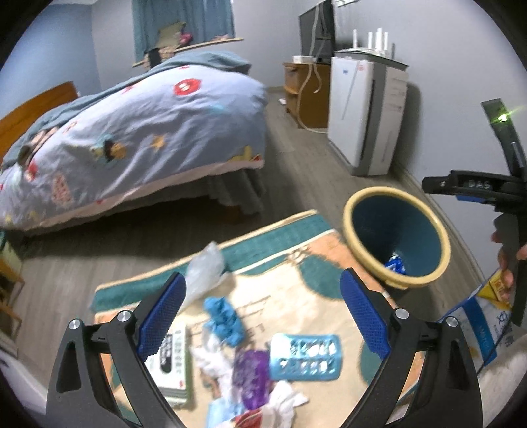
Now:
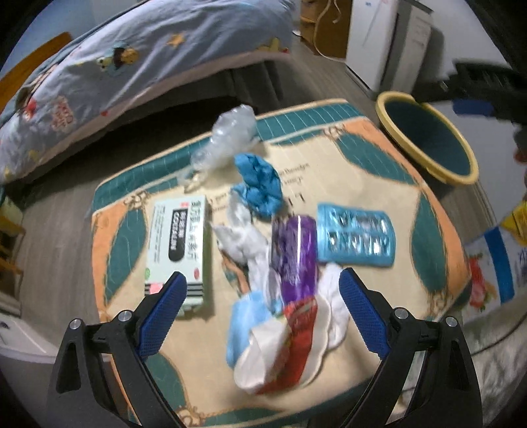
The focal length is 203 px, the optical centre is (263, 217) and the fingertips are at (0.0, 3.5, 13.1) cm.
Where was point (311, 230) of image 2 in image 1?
[264, 359]
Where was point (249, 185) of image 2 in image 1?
[217, 323]
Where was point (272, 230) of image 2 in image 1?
[234, 359]
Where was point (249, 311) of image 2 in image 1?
[219, 410]
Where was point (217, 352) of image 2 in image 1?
out of view
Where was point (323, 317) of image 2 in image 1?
[268, 420]
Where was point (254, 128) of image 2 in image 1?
[223, 264]
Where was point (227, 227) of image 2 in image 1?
[203, 351]
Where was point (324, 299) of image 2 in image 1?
[272, 407]
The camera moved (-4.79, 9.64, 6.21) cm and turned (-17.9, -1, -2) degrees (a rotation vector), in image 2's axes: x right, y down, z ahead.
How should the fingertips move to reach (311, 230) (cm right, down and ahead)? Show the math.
In image 1: (264, 359)
Lens distortion: too large to triangulate
Depth by eye ~ 19.9 cm
Right of the camera = (x - centre x) * depth / focal length = (311 - 263) * 19.9 / 203 = 4.7 cm
Down from the camera = (y - centre y) * depth / focal length = (230 - 217) * 19.9 / 203 = 1.3 cm
From the fingertips = (right, down, depth) - fingertips = (4.7, 1.3, 19.9) - (0.0, 3.5, 13.1) = (4.7, -2.2, 6.8) cm
Between the fingers? no
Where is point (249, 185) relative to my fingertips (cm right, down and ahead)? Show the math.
In image 1: (217, 323)
Lens distortion: too large to triangulate
Depth by eye ~ 22.4 cm
Right of the camera = (x - centre x) * depth / focal length = (249 - 263) * 22.4 / 203 = -1.5 cm
Down from the camera = (y - centre y) * depth / focal length = (185 - 217) * 22.4 / 203 = -3.5 cm
From the fingertips = (right, down, depth) - fingertips = (-1.5, -3.5, 22.4) - (0.0, 3.5, 13.1) = (-1.5, -7.0, 9.3) cm
Between the fingers? no
